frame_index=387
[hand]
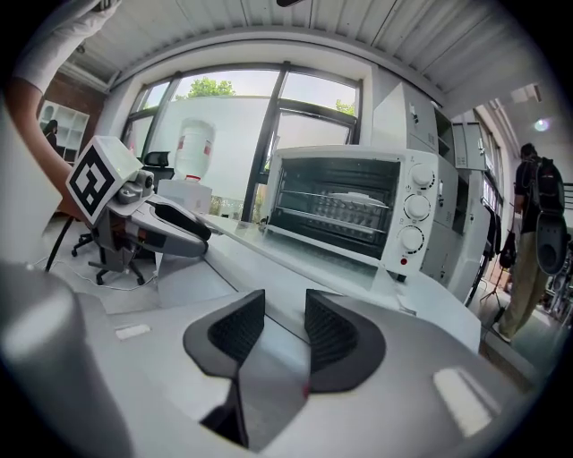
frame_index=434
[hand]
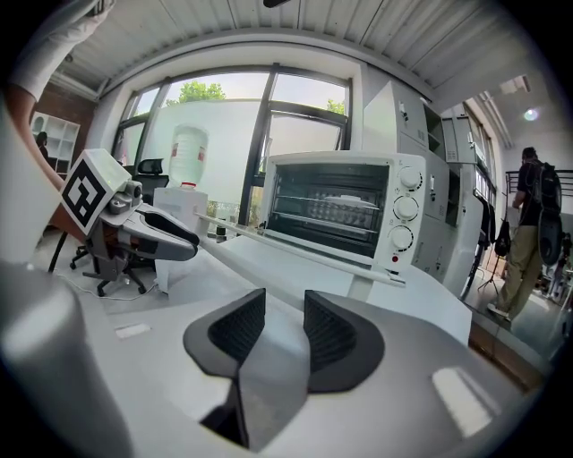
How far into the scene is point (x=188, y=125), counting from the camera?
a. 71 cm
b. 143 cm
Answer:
a.
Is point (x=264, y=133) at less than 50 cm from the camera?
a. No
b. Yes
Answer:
a.
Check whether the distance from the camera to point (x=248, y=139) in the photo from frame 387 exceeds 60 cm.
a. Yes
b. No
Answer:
a.
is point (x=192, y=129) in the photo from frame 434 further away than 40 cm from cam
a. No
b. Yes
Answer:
b.
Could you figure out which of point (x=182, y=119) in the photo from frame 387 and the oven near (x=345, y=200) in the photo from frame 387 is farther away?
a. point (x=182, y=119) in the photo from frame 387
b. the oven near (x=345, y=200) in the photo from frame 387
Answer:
a.
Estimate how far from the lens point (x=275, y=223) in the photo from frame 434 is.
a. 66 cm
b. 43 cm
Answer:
b.
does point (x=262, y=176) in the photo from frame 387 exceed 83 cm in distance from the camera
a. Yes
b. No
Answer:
a.
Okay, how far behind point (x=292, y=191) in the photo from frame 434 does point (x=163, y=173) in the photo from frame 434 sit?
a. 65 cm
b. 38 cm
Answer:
a.
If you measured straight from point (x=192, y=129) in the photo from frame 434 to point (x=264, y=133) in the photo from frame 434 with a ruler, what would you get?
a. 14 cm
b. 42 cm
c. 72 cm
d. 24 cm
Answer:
c.
